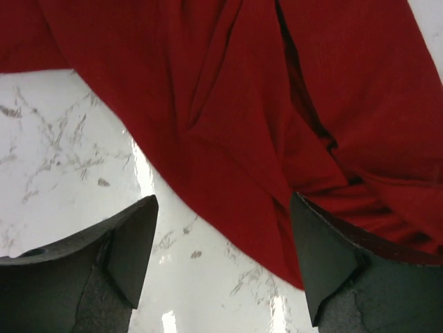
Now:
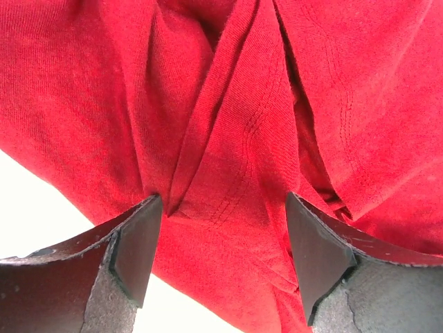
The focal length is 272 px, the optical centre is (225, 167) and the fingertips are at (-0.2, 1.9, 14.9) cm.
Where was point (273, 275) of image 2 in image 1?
[271, 185]
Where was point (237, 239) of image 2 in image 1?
[241, 151]
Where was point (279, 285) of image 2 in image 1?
[277, 195]
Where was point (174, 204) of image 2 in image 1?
[193, 117]
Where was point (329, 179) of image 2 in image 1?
[317, 115]
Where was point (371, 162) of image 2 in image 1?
[351, 102]
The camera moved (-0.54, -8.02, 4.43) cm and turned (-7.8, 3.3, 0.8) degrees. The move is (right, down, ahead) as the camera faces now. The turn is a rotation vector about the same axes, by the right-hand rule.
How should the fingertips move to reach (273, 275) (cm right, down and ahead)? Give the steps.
Match in image 1: (271, 185)
Lens distortion: small
Without the rotation = (271, 185) rotated by (7.8, -3.3, -0.8) degrees = (255, 147)
Shift in y = 147 - 275 = -128 px
Pixels from centre = 147 - 167 = -20 px
Depth = (focal length * move down - pixels from centre * move ahead) / shift = (272 * (-8.02) - (-20) * 4.43) / (-128) = (-2181.44 - (-88.6)) / (-128) = -2092.84 / (-128) = 16.4 cm
Right of the camera = (x - centre x) * depth / focal length = (273 - 225) * 16.4 / 272 = 2.9 cm
Down from the camera = (y - centre y) * depth / focal length = (275 - 167) * 16.4 / 272 = 6.5 cm
Offset = (right, down, depth) - fingertips = (2.9, 6.5, 16.4) - (-0.2, 1.9, 14.9) = (3.1, 4.6, 1.5) cm
Would the fingertips close on that exact spot? no
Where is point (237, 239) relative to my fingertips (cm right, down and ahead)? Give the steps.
Match in image 1: (241, 151)
Lens distortion: small
Without the rotation = (241, 151) rotated by (7.8, -3.3, -0.8) degrees = (225, 113)
Shift in y = 113 - 239 = -126 px
Pixels from centre = 113 - 167 = -54 px
Depth = (focal length * move down - pixels from centre * move ahead) / shift = (272 * (-8.02) - (-54) * 4.43) / (-126) = (-2181.44 - (-239.22)) / (-126) = -1942.22 / (-126) = 15.4 cm
Right of the camera = (x - centre x) * depth / focal length = (237 - 225) * 15.4 / 272 = 0.7 cm
Down from the camera = (y - centre y) * depth / focal length = (239 - 167) * 15.4 / 272 = 4.1 cm
Offset = (right, down, depth) - fingertips = (0.7, 4.1, 15.4) - (-0.2, 1.9, 14.9) = (0.9, 2.2, 0.5) cm
Would the fingertips close on that exact spot? maybe
